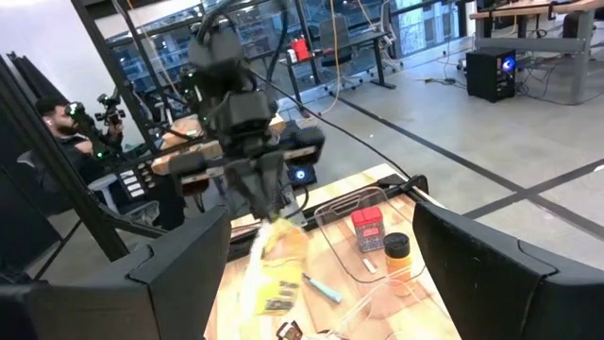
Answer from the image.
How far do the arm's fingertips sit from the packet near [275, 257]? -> about 211 mm
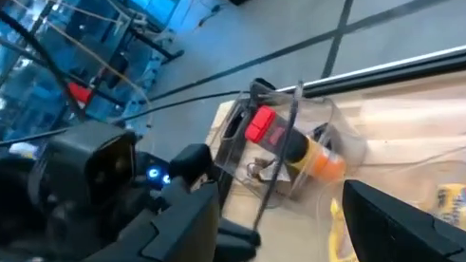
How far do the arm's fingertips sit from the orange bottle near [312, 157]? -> about 311 mm
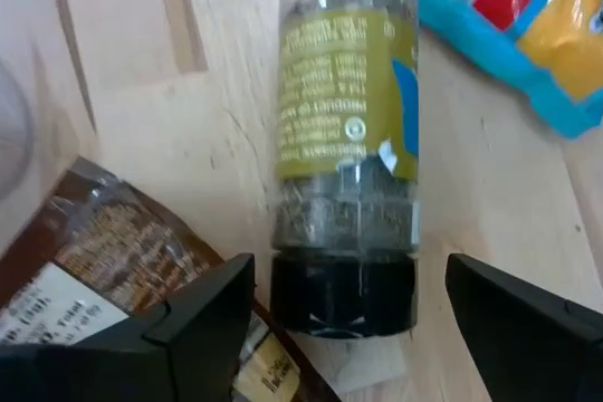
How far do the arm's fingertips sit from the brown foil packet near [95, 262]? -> about 80 mm
